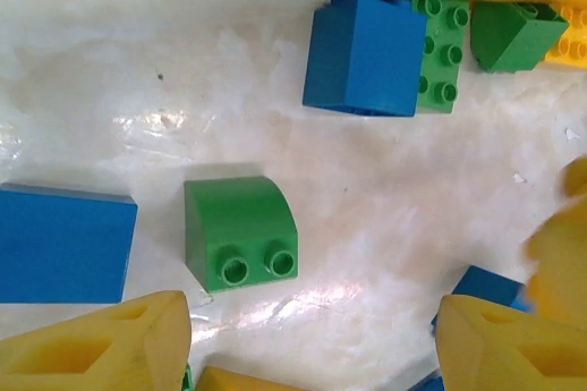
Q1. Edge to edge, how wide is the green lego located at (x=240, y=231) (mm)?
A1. ~39 millimetres

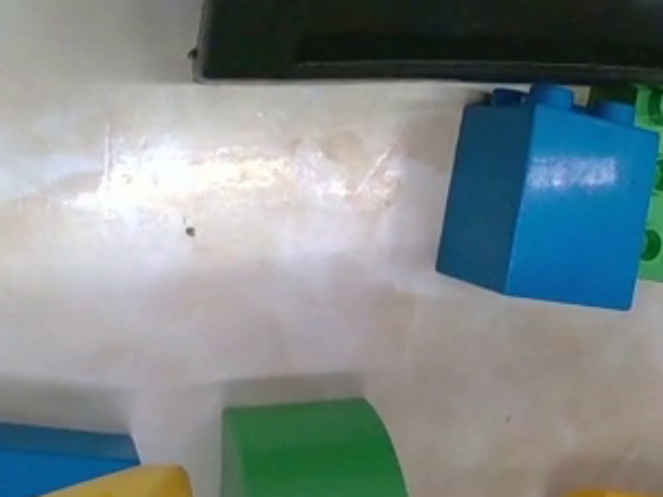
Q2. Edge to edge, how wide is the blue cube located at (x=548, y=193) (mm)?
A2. ~43 millimetres

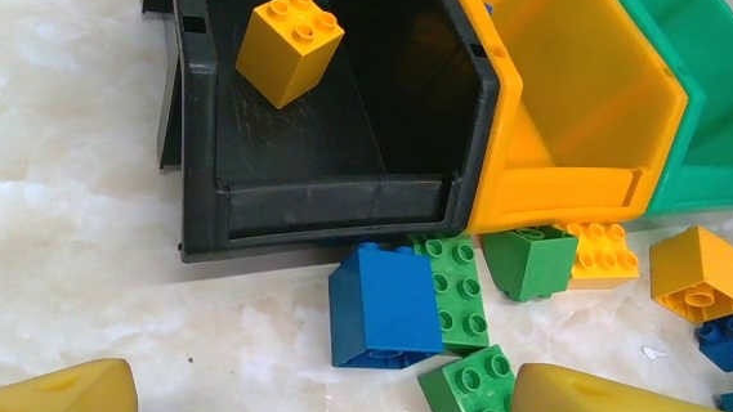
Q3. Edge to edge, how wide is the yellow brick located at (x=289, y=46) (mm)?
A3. ~49 millimetres

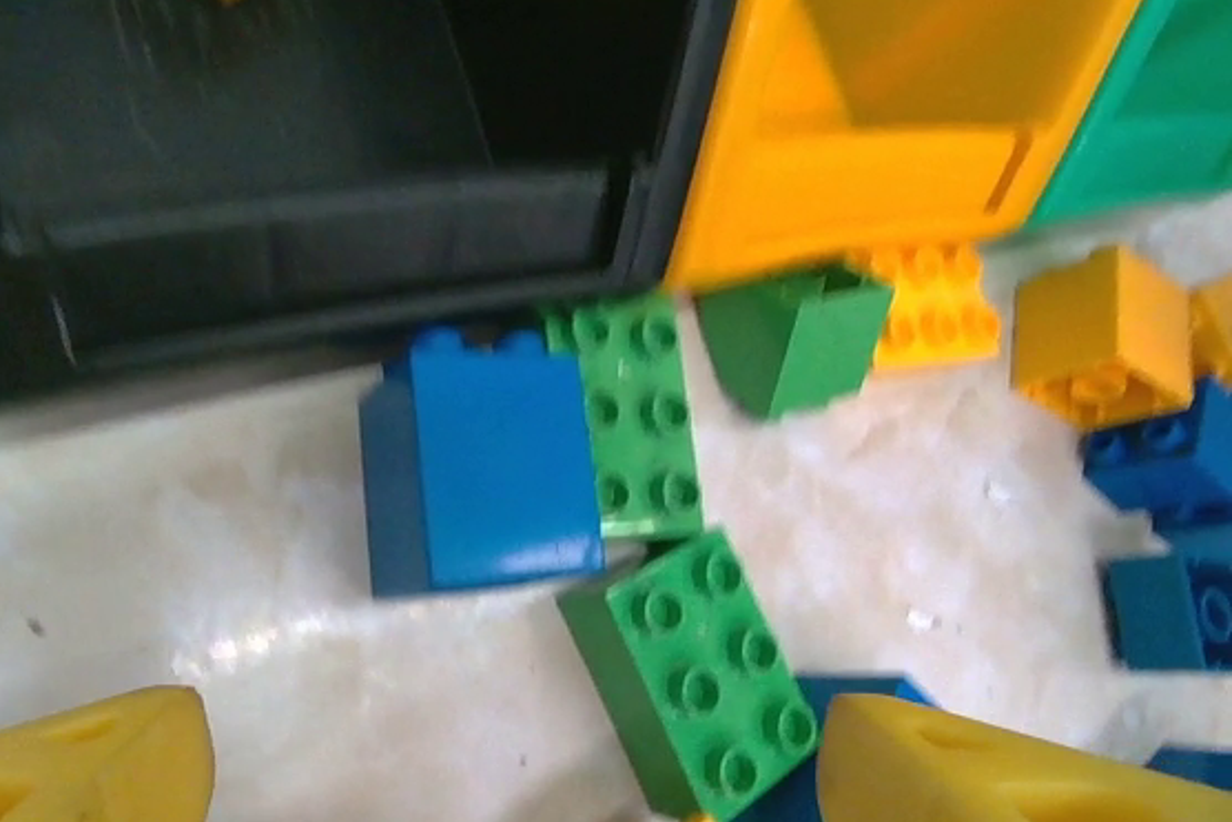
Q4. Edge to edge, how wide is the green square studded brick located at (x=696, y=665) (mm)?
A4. ~35 millimetres

